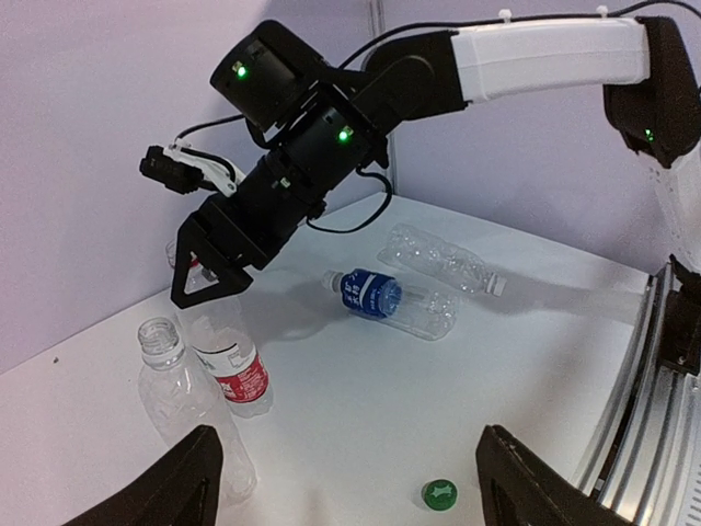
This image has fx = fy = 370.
The distance between the lens and the pale cap @ <498, 287> is 0.566 meters.
The distance between the lens and the spot at <124, 357> is 0.496 meters.
The distance between the lens and the spot at <332, 148> is 0.249 meters.
The distance between the lens and the spot at <231, 429> is 0.279 meters.
